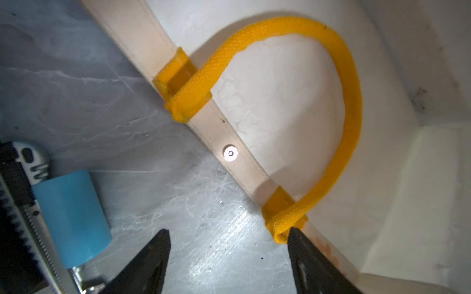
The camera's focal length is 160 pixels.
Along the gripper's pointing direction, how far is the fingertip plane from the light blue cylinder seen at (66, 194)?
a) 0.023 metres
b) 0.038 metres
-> a)
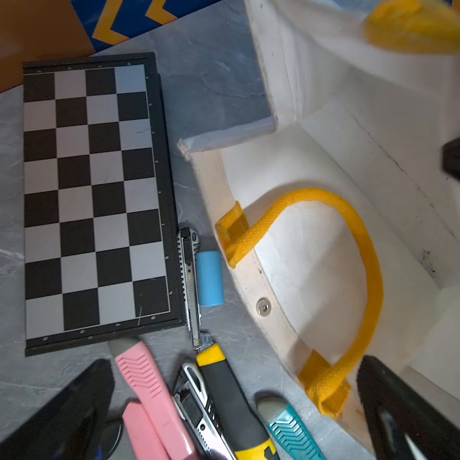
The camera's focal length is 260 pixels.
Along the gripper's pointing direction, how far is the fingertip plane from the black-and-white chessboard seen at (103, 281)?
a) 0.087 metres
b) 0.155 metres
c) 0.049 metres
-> b)
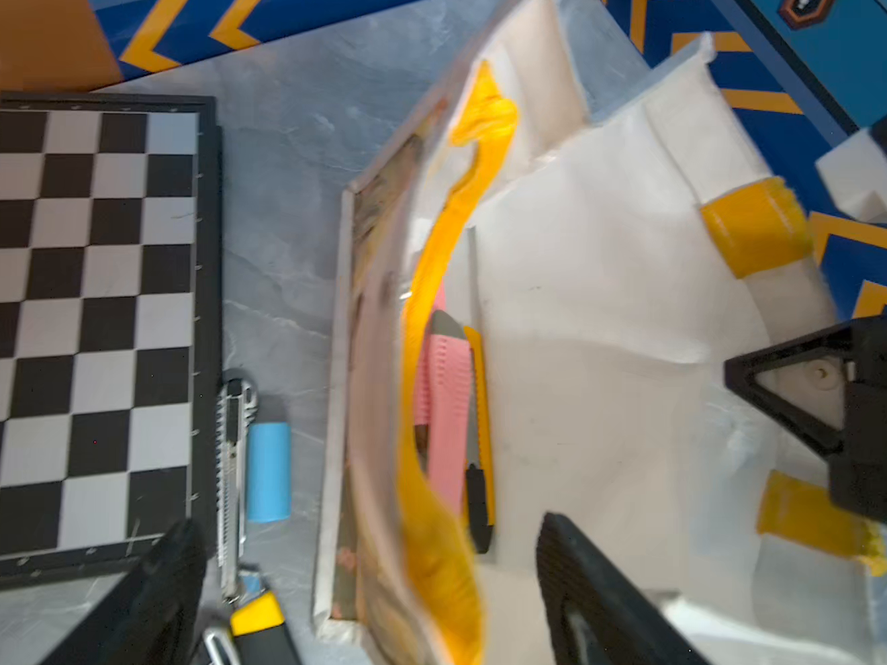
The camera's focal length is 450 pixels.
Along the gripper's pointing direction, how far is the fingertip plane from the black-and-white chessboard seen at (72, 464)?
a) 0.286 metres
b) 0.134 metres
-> b)
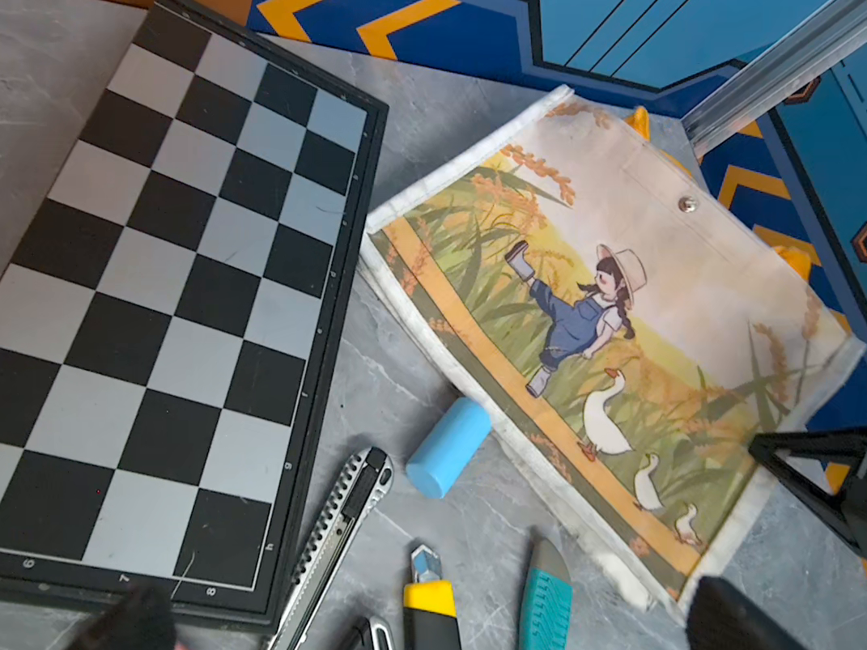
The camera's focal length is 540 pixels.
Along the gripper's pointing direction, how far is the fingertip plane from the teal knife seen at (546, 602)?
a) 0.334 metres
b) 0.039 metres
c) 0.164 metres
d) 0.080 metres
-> c)
